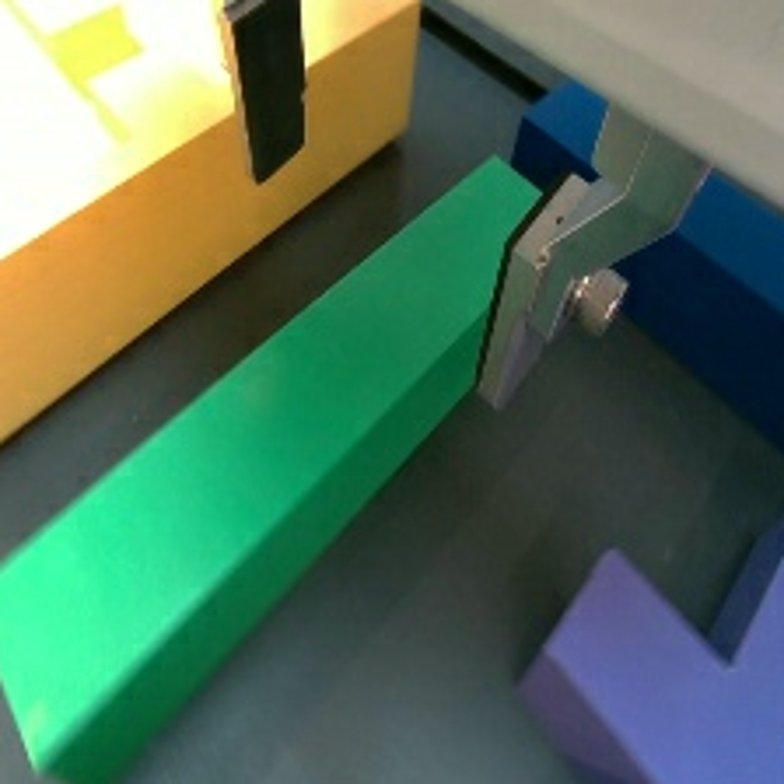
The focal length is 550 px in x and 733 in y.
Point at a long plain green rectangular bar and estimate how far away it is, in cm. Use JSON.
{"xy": [120, 607], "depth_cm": 12.6}
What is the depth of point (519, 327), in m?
0.13
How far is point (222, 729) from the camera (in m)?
0.15
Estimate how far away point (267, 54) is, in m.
0.14
